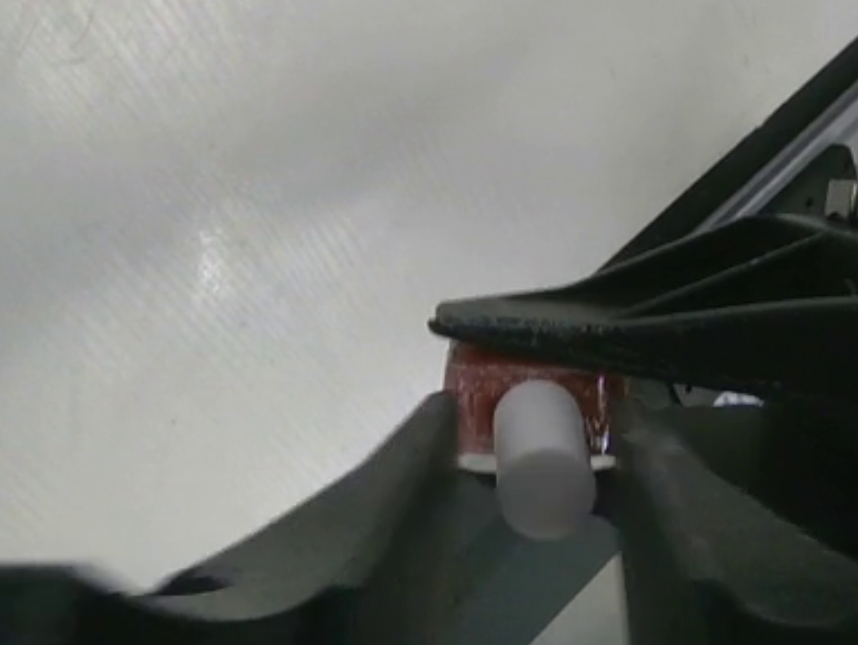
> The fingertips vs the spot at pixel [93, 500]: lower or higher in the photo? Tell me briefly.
The fingertips are higher in the photo.
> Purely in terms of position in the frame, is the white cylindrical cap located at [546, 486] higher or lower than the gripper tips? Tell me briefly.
The white cylindrical cap located at [546, 486] is lower in the frame.
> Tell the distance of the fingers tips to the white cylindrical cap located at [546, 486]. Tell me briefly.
Looks like 1.6 cm.
